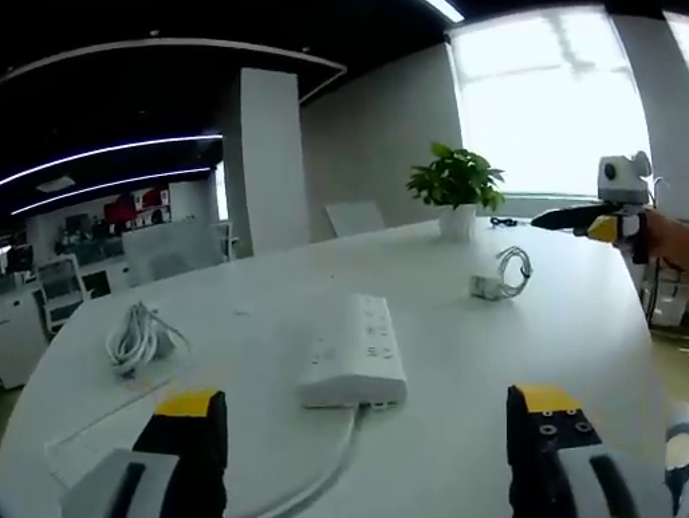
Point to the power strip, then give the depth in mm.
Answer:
[354, 350], 258 mm

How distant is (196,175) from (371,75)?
396.5 cm

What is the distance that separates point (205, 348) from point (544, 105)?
2.769 meters

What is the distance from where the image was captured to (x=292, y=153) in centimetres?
336.1

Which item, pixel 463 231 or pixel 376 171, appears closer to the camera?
pixel 463 231

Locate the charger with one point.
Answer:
(503, 277)

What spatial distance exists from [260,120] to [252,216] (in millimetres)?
1171

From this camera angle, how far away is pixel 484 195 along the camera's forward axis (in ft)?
3.061

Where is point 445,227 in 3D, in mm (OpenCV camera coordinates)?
(385, -121, 1034)

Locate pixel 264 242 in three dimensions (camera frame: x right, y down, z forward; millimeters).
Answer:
(-937, -196, 3245)

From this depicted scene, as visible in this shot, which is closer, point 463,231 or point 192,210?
point 463,231

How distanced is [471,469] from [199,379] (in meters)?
0.283

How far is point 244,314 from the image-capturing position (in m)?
0.469

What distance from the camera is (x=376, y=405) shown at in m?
0.219

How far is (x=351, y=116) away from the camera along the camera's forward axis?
3.529 metres

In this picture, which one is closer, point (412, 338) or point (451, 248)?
point (412, 338)

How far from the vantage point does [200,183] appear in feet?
17.087

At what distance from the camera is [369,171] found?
3487mm

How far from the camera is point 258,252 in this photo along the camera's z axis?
10.464 ft
